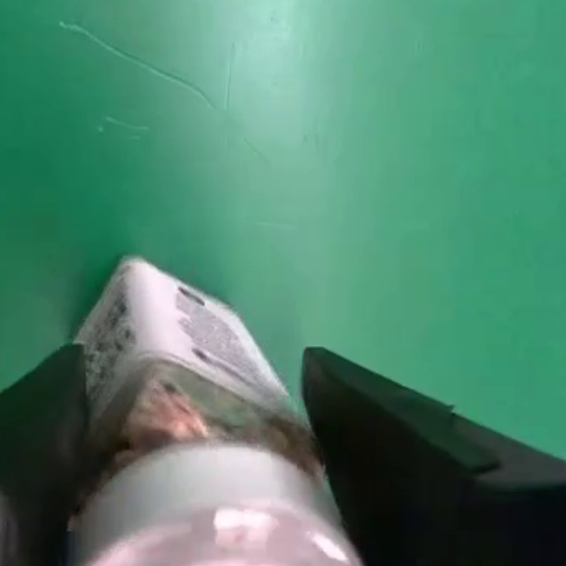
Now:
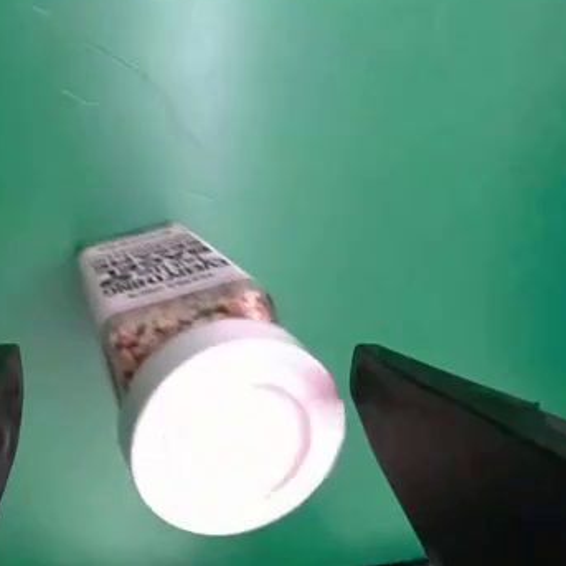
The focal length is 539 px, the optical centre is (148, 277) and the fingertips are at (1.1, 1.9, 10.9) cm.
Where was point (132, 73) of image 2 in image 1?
[185, 87]
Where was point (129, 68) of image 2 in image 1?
[182, 83]
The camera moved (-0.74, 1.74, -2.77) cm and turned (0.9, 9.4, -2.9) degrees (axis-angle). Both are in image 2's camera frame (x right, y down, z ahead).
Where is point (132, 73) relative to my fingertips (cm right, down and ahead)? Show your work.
In image 1: (185, 87)
Lens distortion: small
Corrected for the turn = (185, 87) rotated by (-0.9, -9.4, 2.9) degrees = (106, 96)
Shift in x = 106 - 132 = -26 px
Pixels from centre = 106 - 148 = -42 px
Depth = (focal length * move right - pixels from centre * move ahead) / shift = (539 * (-0.74) - (-42) * (-2.77)) / (-26) = (-398.86 - 116.34) / (-26) = -515.2 / (-26) = 19.8 cm
Right of the camera = (x - centre x) * depth / focal length = (132 - 148) * 19.8 / 539 = -0.6 cm
Down from the camera = (y - centre y) * depth / focal length = (73 - 277) * 19.8 / 539 = -7.5 cm
From the fingertips = (right, down, depth) - fingertips = (-0.6, -7.5, 19.8) - (1.1, 1.9, 10.9) = (-1.7, -9.4, 8.9) cm
Between the fingers? no
